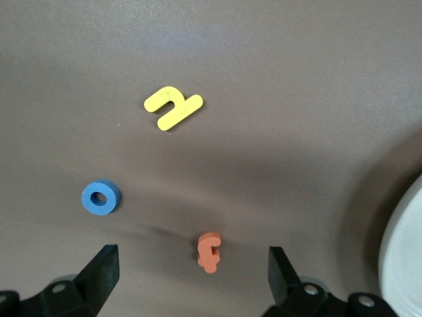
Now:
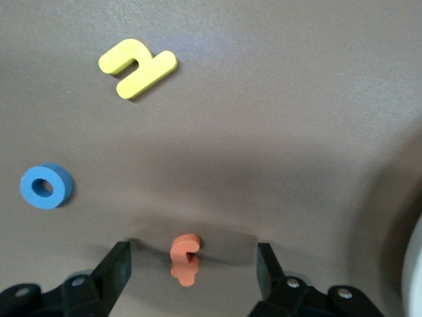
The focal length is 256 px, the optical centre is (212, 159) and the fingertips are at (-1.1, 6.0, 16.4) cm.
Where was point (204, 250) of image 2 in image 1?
[224, 243]
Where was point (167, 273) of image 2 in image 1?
[194, 263]
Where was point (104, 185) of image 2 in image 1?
[145, 195]
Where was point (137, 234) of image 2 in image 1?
[170, 232]
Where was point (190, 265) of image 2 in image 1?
[213, 256]
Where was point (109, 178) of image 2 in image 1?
[149, 190]
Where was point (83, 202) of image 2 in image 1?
[128, 209]
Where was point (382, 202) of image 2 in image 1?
[368, 195]
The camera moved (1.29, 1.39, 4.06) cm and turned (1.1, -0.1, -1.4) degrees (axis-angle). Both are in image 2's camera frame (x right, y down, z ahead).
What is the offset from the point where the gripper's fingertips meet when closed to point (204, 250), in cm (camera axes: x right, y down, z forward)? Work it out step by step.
Match in image 1: (224, 243)
Lens distortion: small
Without the rotation = (224, 243) rotated by (-1.1, 0.1, 1.4) degrees = (222, 249)
Disparity in x = 222 - 204 = 18 px
Pixels from centre = 222 - 212 = 10 px
Depth = (focal length · move right - pixels from centre · move ahead) / disparity = (256 · 1.29 - 10 · 4.06) / 18 = (330.24 - 40.6) / 18 = 289.64 / 18 = 16.1 cm
Right of the camera = (x - centre x) · depth / focal length = (204 - 212) · 16.1 / 256 = -0.5 cm
Down from the camera = (y - centre y) · depth / focal length = (250 - 159) · 16.1 / 256 = 5.7 cm
From the fingertips = (right, down, depth) - fingertips = (-0.5, 5.7, 16.1) - (-1.1, 6.0, 16.4) = (0.6, -0.3, -0.3) cm
Between the fingers? yes
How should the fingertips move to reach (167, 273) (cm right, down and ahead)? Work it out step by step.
Match in image 1: (194, 263)
Lens distortion: small
Without the rotation = (194, 263) rotated by (-1.1, 0.1, 1.4) degrees = (192, 268)
Disparity in x = 192 - 167 = 25 px
Pixels from centre = 192 - 212 = -20 px
Depth = (focal length · move right - pixels from centre · move ahead) / disparity = (256 · 1.29 - (-20) · 4.06) / 25 = (330.24 - (-81.2)) / 25 = 411.44 / 25 = 16.5 cm
Right of the camera = (x - centre x) · depth / focal length = (167 - 212) · 16.5 / 256 = -2.9 cm
Down from the camera = (y - centre y) · depth / focal length = (273 - 159) · 16.5 / 256 = 7.3 cm
From the fingertips = (right, down, depth) - fingertips = (-2.9, 7.3, 16.5) - (-1.1, 6.0, 16.4) = (-1.8, 1.3, 0.1) cm
Between the fingers? maybe
